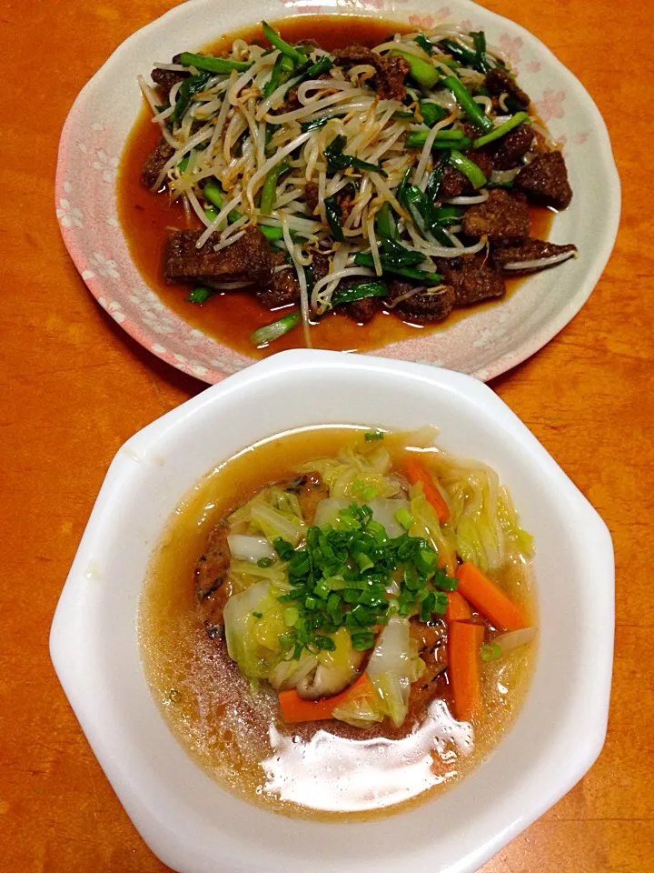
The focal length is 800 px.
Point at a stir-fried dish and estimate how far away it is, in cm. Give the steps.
Pixel: (351, 175)
Edge pixels: (143, 167), (569, 185)
Apparent size = √((569 − 143)² + (185 − 167)²) = 426 px
True size ≈ 19.3 cm
Distance = focal length × true size / apparent size = 800 × 19.3 / 426 = 36.2 cm
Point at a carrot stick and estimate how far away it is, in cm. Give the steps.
Pixel: (465, 667)
Edge pixels: (464, 621), (466, 720)
Apparent size = √((466 − 464)² + (720 − 621)²) = 99 px
True size ≈ 3.3 cm
Distance = focal length × true size / apparent size = 800 × 3.3 / 99 = 26.7 cm
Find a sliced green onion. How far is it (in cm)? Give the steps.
Pixel: (398, 269)
Edge pixels: (354, 256), (440, 280)
Apparent size = √((440 − 354)² + (280 − 256)²) = 89 px
True size ≈ 4.0 cm
Distance = focal length × true size / apparent size = 800 × 4.0 / 89 = 36.0 cm
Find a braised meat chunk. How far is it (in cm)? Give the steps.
Pixel: (218, 262)
Edge pixels: (163, 258), (270, 259)
Apparent size = √((270 − 163)² + (259 − 258)²) = 107 px
True size ≈ 4.7 cm
Distance = focal length × true size / apparent size = 800 × 4.7 / 107 = 35.1 cm
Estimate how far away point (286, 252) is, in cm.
37.0
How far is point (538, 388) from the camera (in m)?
0.348
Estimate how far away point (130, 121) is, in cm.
39.0
